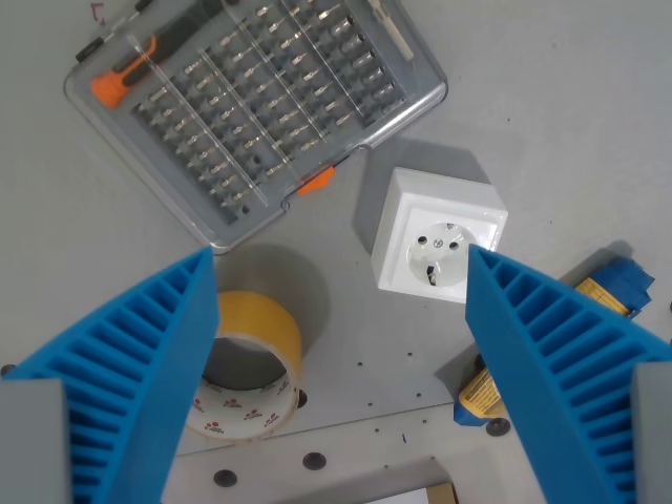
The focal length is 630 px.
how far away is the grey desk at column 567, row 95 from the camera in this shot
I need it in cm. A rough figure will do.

Around 37 centimeters

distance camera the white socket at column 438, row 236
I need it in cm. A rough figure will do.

Around 37 centimeters

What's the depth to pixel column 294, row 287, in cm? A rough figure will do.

Around 42 centimeters

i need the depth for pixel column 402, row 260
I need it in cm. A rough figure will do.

Around 36 centimeters

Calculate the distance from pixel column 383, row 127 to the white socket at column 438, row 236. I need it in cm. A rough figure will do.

Around 7 centimeters

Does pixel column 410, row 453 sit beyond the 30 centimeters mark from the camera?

Yep

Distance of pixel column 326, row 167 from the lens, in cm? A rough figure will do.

Around 36 centimeters

